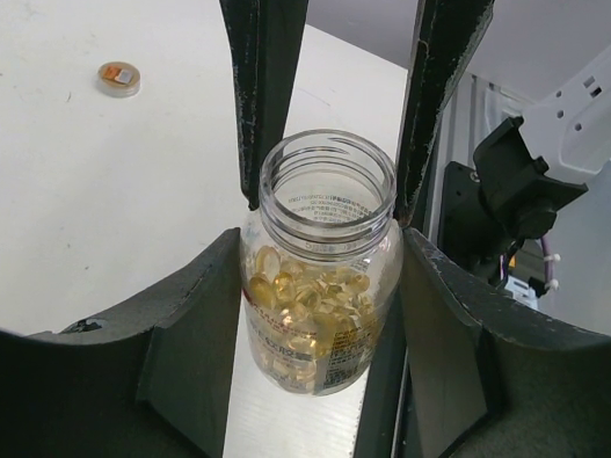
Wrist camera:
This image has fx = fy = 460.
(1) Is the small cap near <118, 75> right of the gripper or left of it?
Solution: For alignment with the small cap near <118, 75>, the direction of travel is left.
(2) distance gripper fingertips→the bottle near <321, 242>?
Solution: The distance from the fingertips to the bottle near <321, 242> is 3.3 centimetres.
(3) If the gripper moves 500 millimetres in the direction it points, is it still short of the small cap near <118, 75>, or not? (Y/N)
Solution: N
